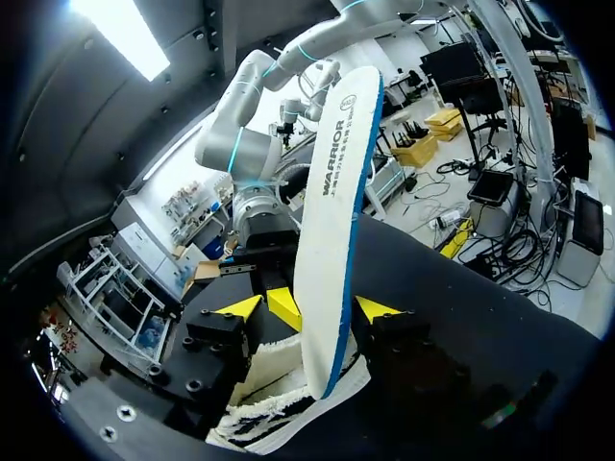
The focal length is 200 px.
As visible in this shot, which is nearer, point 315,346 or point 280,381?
point 315,346

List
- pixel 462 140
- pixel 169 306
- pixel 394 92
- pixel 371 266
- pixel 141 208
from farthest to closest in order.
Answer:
pixel 394 92 > pixel 141 208 > pixel 169 306 > pixel 462 140 > pixel 371 266

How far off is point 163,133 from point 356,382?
16.866ft

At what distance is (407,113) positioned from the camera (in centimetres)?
226.5

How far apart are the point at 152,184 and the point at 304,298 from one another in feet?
17.70

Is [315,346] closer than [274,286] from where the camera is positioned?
Yes

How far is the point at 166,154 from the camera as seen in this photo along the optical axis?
3605mm

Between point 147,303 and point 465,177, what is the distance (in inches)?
177.42

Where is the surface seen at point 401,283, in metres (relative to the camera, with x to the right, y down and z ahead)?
(0.115, 0.073, 0.229)

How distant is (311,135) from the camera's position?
4.03 meters

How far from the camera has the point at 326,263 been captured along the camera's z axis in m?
0.11

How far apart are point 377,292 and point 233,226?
9.46 inches

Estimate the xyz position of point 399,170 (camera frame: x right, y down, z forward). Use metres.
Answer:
(0.837, -0.516, 1.719)

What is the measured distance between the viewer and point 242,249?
23.2 cm

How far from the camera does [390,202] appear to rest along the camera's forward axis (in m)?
1.77

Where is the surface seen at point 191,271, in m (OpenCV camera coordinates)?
(-2.170, 0.842, 3.229)

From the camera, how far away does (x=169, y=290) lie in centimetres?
309.5

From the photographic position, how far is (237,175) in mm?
351

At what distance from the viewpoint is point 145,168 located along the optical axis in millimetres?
3383

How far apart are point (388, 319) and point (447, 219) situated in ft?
4.50

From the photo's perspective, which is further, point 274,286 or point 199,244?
point 199,244

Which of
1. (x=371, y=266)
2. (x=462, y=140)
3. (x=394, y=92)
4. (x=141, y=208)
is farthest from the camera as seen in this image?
(x=394, y=92)

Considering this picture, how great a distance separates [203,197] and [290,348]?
5.01 m
